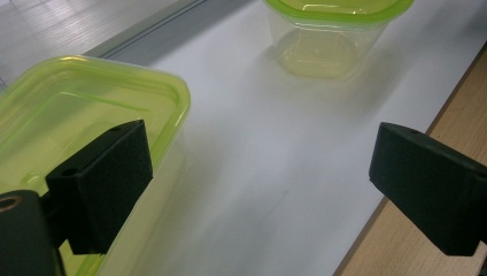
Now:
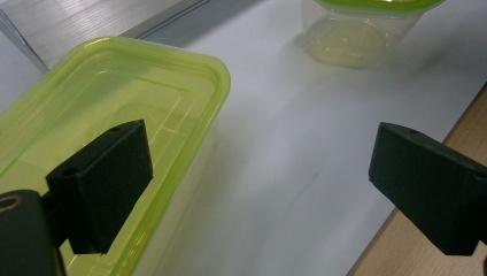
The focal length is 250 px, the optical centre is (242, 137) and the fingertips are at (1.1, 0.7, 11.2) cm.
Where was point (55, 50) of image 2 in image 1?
[17, 69]
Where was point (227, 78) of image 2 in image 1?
[188, 96]
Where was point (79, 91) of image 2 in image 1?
[38, 113]
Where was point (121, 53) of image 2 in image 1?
[80, 73]
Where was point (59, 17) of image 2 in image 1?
[24, 35]
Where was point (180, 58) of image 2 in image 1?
[143, 77]
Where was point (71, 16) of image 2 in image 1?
[37, 33]
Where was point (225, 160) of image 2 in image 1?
[194, 179]
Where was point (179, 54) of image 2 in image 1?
[142, 73]
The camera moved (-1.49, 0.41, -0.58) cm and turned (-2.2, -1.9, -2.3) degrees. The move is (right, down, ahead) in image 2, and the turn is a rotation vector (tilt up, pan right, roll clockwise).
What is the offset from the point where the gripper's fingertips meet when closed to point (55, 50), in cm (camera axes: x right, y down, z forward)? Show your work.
In image 1: (17, 69)
Lens distortion: small
With the camera's turn undone = (17, 69) rotated by (2.2, 1.9, 2.3) degrees = (32, 52)
Shift in x = 32 - 55 = -23 px
Pixels from centre = 32 - 242 = -210 px
Depth = (focal length * move right - pixels from centre * move ahead) / shift = (250 * (-1.49) - (-210) * (-0.58)) / (-23) = (-372.5 - 121.8) / (-23) = -494.3 / (-23) = 21.5 cm
Right of the camera: about -16.3 cm
Down from the camera: about -7.6 cm
Offset = (right, down, depth) - fingertips = (-16.3, -7.6, 21.5) - (1.1, 0.7, 11.2) = (-17.4, -8.3, 10.3) cm
Between the fingers? no
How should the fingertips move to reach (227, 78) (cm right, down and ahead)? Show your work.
In image 1: (188, 96)
Lens distortion: small
With the camera's turn undone = (188, 96) rotated by (2.2, 1.9, 2.3) degrees = (198, 84)
Shift in x = 198 - 227 = -29 px
Pixels from centre = 198 - 242 = -44 px
Depth = (focal length * move right - pixels from centre * move ahead) / shift = (250 * (-1.49) - (-44) * (-0.58)) / (-29) = (-372.5 - 25.52) / (-29) = -398.02 / (-29) = 13.7 cm
Right of the camera = (x - centre x) * depth / focal length = (227 - 242) * 13.7 / 250 = -0.8 cm
Down from the camera = (y - centre y) * depth / focal length = (78 - 137) * 13.7 / 250 = -3.2 cm
Offset = (right, down, depth) - fingertips = (-0.8, -3.2, 13.7) - (1.1, 0.7, 11.2) = (-1.9, -3.9, 2.5) cm
Between the fingers? no
